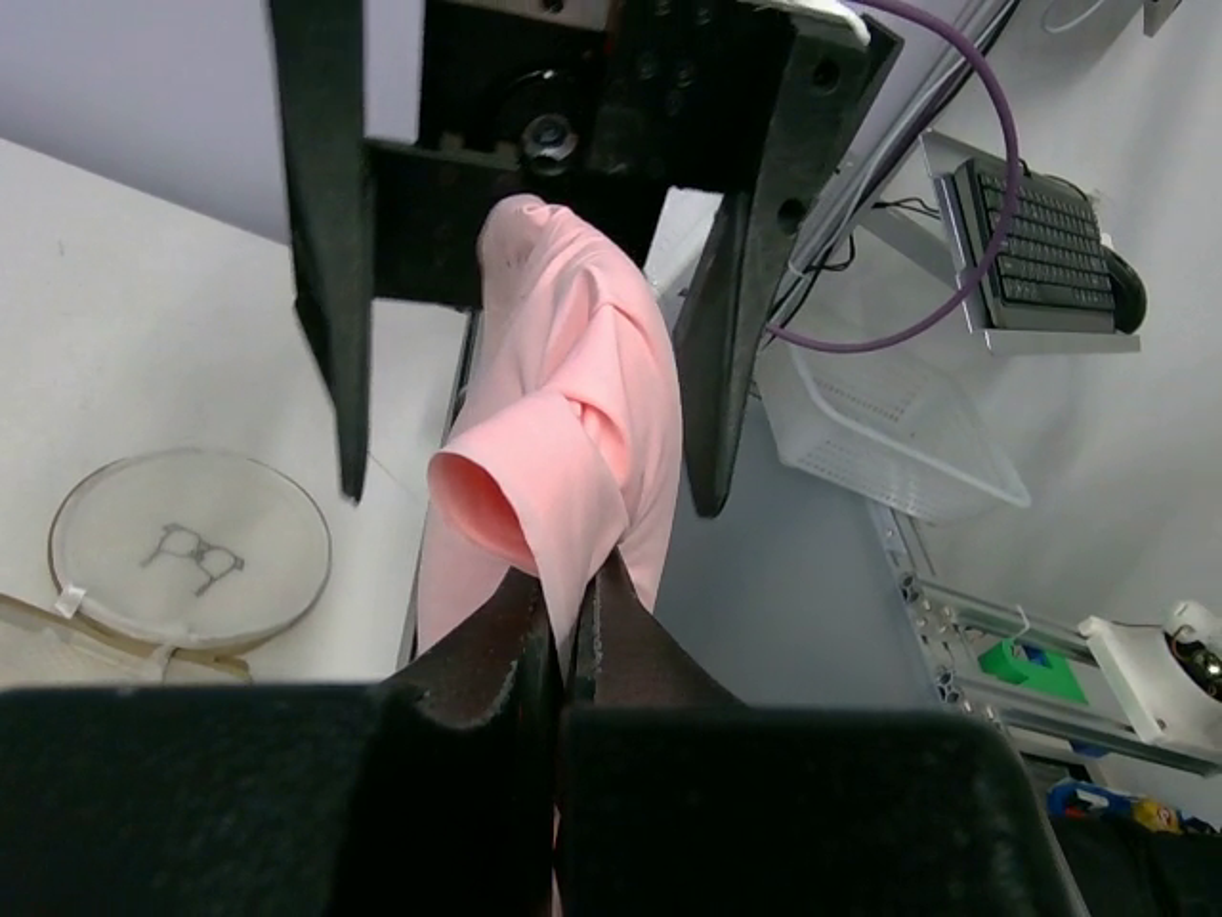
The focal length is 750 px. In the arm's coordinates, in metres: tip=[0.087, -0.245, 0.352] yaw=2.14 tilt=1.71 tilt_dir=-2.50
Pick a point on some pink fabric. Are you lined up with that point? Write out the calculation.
Pink fabric: at (554, 472)
Spot straight below the gripper: (578, 552)
Gap right in the picture: about -0.017 m
Gap up in the picture: about -0.015 m (as if seen from straight overhead; perspective puts the point's pixel above the landing spot)
Picture right, in the arm's axes = (cos(yaw), sin(yaw)) = (cos(2.14), sin(2.14)) = (-0.539, 0.842)
Picture up, in the arm's axes = (-sin(yaw), cos(yaw)) = (-0.842, -0.539)
Move = gap right * picture right + gap up * picture up = -0.017 * (-0.539, 0.842) + (-0.015) * (-0.842, -0.539) = (0.022, -0.006) m
New position = tip + move = (0.087, -0.245) + (0.022, -0.006) = (0.109, -0.251) m
Length of the move = sqrt(0.022^2 + (-0.006)^2) = 0.023 m
Lined up (within 0.02 m)? 0.023 >= 0.02, so no
